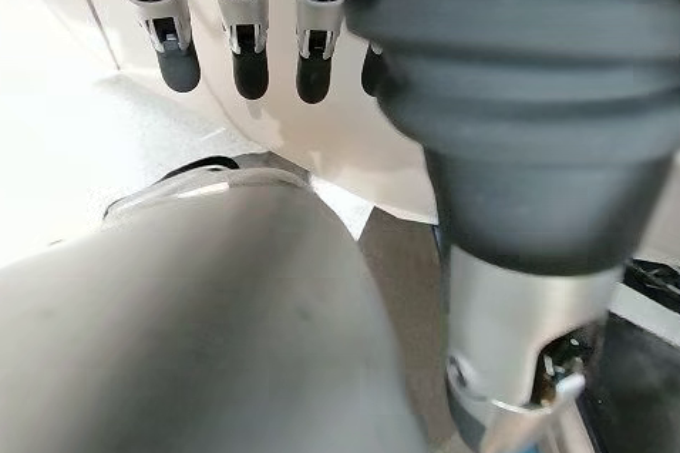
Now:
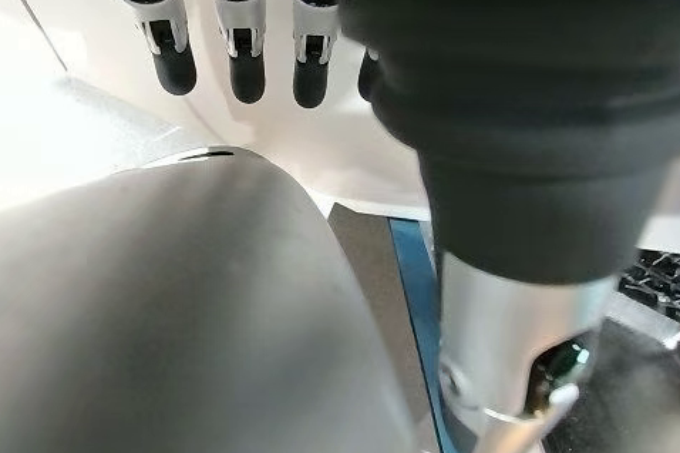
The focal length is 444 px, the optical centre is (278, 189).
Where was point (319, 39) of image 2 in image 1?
on the gripper
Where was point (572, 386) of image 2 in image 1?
on the gripper
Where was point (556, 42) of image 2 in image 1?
on the gripper
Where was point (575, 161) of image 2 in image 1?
on the gripper
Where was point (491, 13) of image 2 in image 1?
on the gripper
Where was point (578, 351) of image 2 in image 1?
on the gripper
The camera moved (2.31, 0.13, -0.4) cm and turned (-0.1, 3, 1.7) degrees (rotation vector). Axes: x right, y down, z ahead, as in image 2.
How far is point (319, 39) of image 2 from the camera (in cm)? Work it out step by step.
Match in image 1: it moves with the camera, so can't triangulate
Depth by eye ≈ 15.4 cm
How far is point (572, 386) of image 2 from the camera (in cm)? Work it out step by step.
Match in image 1: it moves with the camera, so can't triangulate
Depth by eye ≈ 7.6 cm
